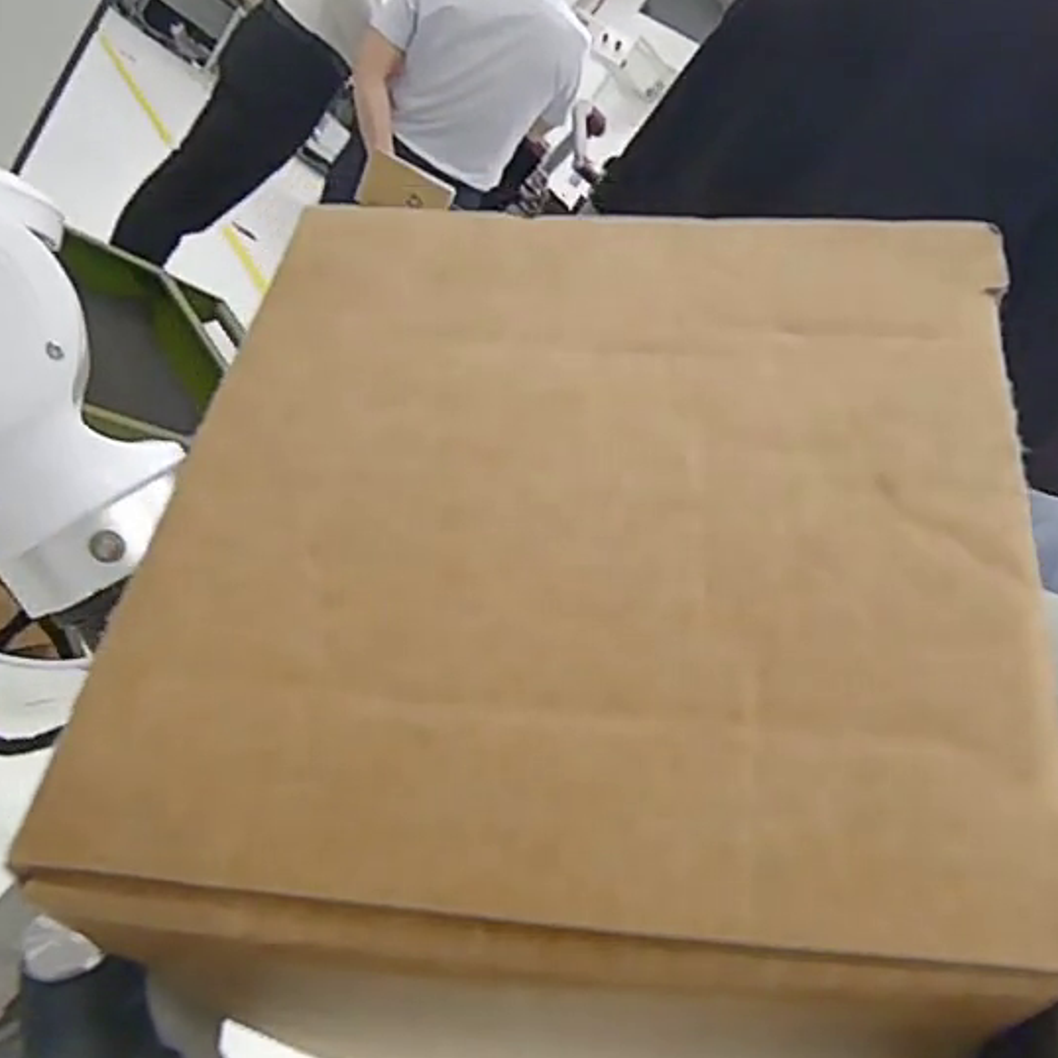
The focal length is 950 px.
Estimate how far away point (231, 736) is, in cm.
7.6
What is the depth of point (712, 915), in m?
0.067
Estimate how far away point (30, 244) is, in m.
0.299
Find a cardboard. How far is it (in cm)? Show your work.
Location: (571, 701)
Edges: (103, 647), (1050, 673)
Size in the image = √((1050 - 103)² + (673 - 647)²) = 947 px
True size ≈ 8.1 cm
Depth = focal length · true size / size in the image = 950 · 8.1 / 947 = 8.1 cm
